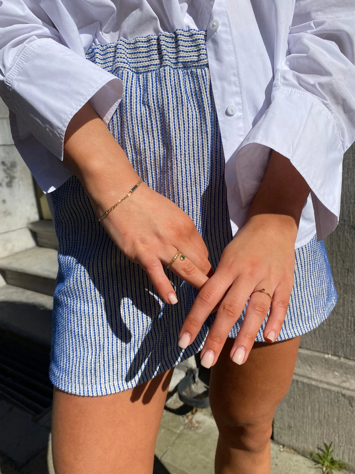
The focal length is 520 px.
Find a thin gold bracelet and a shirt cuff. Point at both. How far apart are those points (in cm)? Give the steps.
Thin gold bracelet: pixel (120, 201), depth: about 47.9 cm
Shirt cuff: pixel (301, 147), depth: about 48.5 cm
Gap in the image plane: about 17.6 cm
Depth gap = 48.5 - 47.9 = 0.6 cm
Total distance = sqrt(gap in the image plane^2 + depth gap^2) = sqrt(17.6^2 + 0.6^2) = 17.6 cm
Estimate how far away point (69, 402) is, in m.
0.533
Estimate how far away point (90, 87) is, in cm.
47.4
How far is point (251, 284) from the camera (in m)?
0.455
